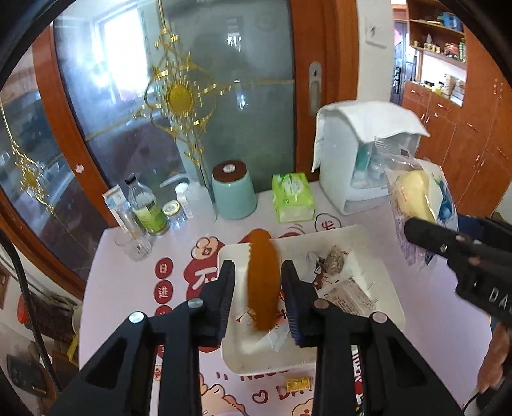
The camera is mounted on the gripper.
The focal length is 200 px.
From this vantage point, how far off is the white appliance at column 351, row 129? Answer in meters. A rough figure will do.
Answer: 0.34 m.
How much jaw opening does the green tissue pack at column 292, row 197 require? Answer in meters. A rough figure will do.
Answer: 0.11 m.
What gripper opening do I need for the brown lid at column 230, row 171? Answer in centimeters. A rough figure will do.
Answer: 9 cm.
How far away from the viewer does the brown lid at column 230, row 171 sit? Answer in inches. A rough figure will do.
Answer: 19 in.
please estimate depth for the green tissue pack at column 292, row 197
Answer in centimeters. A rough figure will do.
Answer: 48 cm.
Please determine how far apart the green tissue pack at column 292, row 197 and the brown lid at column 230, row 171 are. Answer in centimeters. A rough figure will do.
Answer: 17 cm.
